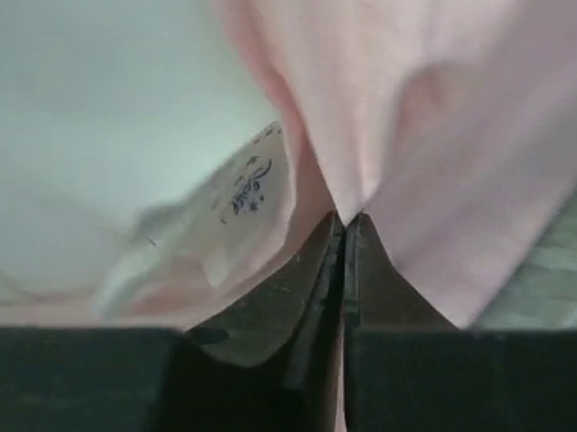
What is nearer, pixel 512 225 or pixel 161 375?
pixel 161 375

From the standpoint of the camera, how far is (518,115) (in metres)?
0.20

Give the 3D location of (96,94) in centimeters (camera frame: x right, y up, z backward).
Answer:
(-8.1, 5.2, -26.3)

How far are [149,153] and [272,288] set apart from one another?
0.18 m

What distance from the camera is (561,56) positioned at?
190 millimetres

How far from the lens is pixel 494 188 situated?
0.701ft

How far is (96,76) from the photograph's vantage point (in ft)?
0.85

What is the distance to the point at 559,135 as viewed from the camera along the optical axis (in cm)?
21.1

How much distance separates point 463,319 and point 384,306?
0.18 metres

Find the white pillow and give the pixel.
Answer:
(38, 37)

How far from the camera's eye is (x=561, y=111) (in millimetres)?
204

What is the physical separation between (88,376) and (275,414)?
2.1 cm

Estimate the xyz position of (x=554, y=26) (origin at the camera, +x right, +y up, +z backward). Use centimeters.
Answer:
(8.7, 6.2, -18.2)

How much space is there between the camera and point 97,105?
0.867 ft

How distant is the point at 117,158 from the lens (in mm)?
268

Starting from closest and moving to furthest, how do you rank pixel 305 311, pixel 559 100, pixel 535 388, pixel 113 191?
pixel 535 388 < pixel 305 311 < pixel 559 100 < pixel 113 191

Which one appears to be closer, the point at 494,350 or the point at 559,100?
the point at 494,350
